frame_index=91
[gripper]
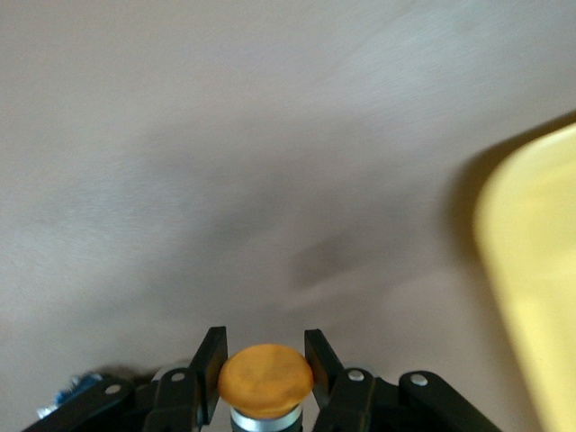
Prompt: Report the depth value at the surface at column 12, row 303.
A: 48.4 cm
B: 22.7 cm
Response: B

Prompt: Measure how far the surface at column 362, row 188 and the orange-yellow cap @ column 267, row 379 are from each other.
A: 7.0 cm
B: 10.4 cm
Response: B

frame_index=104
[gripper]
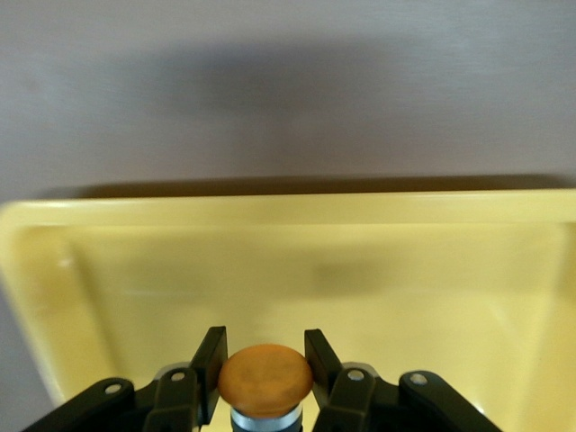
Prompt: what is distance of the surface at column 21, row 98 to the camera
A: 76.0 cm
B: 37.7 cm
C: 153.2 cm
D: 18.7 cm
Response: D

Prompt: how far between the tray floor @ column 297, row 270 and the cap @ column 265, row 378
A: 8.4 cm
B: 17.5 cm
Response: A

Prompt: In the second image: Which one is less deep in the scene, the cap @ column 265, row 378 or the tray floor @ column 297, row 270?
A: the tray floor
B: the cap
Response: B

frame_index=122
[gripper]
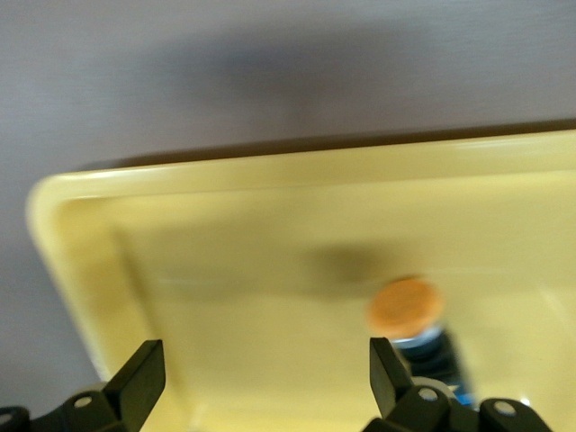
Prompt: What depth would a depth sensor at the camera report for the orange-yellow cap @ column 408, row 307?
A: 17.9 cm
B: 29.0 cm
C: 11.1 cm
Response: A

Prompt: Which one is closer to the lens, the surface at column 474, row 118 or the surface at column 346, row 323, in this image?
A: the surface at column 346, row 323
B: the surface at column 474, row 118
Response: B

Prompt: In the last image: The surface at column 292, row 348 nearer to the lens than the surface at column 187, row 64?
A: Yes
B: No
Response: B

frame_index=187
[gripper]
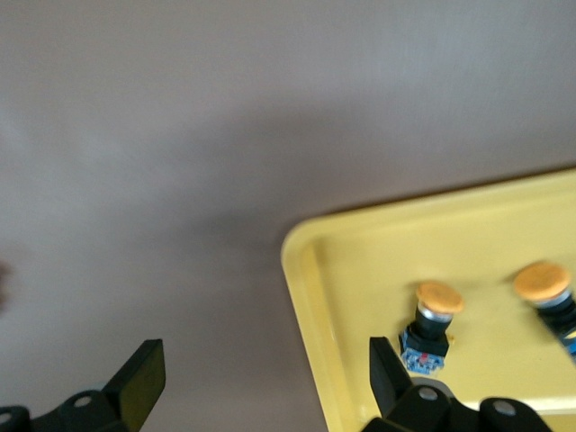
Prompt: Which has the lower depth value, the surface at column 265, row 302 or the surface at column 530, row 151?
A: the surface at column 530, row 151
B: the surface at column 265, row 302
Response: A

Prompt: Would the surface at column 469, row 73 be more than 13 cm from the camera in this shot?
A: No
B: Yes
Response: B

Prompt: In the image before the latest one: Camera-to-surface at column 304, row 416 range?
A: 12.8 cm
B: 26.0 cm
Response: B

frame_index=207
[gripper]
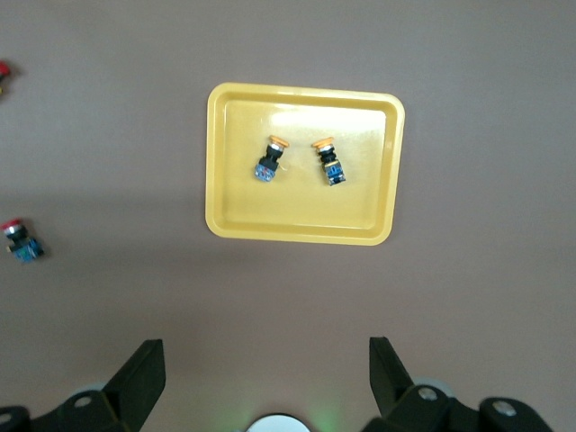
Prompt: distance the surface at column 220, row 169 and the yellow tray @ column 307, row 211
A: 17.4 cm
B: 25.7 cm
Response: A

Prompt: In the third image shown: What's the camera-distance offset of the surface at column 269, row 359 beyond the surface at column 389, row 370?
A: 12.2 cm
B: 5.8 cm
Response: A

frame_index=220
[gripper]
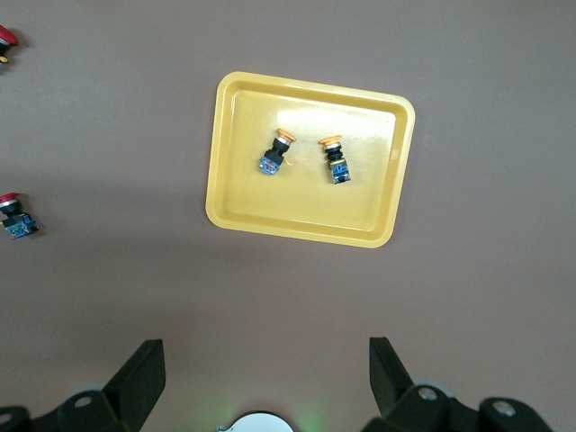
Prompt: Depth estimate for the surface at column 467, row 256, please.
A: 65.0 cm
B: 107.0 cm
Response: A

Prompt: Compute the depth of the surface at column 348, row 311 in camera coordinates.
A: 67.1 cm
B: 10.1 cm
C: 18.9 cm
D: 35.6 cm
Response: A

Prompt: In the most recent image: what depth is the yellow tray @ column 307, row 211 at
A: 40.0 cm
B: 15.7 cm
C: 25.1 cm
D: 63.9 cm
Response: D

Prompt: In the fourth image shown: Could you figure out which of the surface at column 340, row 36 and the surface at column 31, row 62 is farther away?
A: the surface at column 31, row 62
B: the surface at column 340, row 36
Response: A

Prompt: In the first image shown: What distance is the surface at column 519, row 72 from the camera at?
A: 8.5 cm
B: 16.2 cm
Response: B

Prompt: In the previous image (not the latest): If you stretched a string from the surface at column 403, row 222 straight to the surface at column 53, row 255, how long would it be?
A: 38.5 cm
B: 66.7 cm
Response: B

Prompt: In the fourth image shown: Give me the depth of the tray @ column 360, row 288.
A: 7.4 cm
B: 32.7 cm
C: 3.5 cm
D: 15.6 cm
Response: B

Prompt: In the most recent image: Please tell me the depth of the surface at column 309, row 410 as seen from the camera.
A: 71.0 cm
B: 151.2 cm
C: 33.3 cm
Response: A

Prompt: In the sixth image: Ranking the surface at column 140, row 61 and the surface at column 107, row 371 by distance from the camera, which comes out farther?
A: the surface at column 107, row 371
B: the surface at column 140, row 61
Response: A

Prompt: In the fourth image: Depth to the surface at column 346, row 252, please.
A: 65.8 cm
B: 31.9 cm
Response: B

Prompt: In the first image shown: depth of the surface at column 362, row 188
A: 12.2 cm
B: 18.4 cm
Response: B

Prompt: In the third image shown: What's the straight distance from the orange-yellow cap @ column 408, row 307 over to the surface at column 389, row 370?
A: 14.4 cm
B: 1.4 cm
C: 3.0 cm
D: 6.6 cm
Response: D

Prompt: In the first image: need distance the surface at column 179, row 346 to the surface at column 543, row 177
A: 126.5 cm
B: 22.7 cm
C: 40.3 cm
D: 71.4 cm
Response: B

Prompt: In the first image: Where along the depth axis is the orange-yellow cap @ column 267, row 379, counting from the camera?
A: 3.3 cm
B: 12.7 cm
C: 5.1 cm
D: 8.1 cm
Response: B

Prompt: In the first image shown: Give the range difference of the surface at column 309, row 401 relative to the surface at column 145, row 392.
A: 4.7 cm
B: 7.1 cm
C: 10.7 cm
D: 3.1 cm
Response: C

